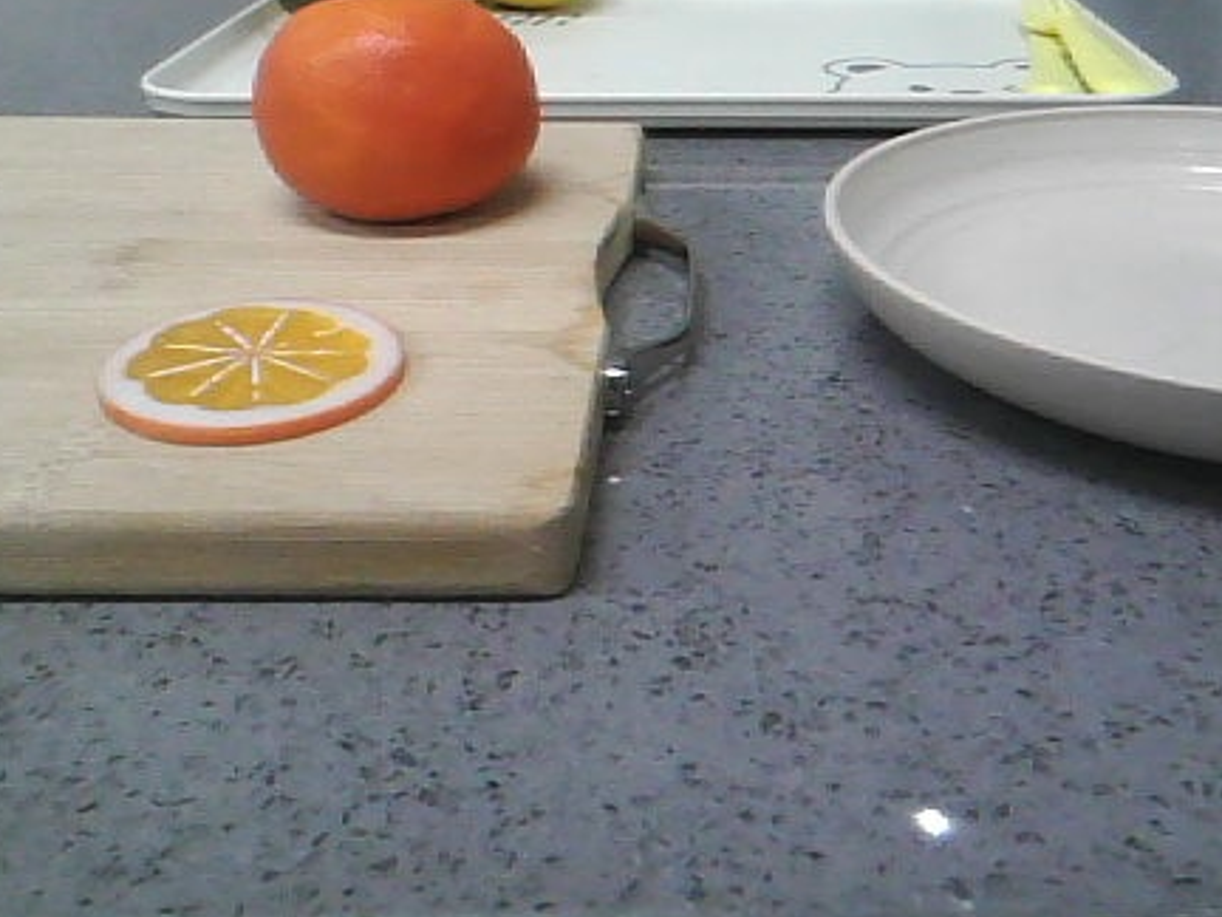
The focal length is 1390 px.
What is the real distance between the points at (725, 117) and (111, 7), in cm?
44.2
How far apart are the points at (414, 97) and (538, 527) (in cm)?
14.2
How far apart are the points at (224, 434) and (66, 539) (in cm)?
3.1
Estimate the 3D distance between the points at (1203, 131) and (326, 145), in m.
0.252
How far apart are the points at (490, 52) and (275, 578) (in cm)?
16.1
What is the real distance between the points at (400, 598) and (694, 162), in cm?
28.8
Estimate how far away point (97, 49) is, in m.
0.773
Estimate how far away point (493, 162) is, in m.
0.348
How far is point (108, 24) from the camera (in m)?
0.764
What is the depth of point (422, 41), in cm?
33.4
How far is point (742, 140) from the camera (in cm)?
49.0
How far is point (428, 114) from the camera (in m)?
0.333
